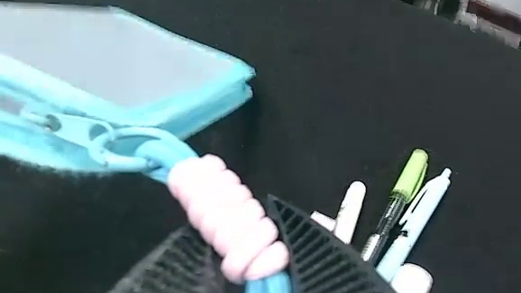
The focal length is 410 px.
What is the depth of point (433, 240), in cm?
27.3
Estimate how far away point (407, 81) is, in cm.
34.4
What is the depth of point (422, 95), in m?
0.34
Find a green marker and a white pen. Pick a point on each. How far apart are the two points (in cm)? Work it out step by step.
Green marker: at (409, 182), depth ≈ 28.3 cm
White pen: at (415, 218), depth ≈ 27.3 cm
Offset across the image ≈ 2.3 cm
Depth offset = 28.3 - 27.3 = 1.0 cm
Total distance = √(offset across the image² + depth offset²) = √(2.3² + 1.0²) = 2.5 cm
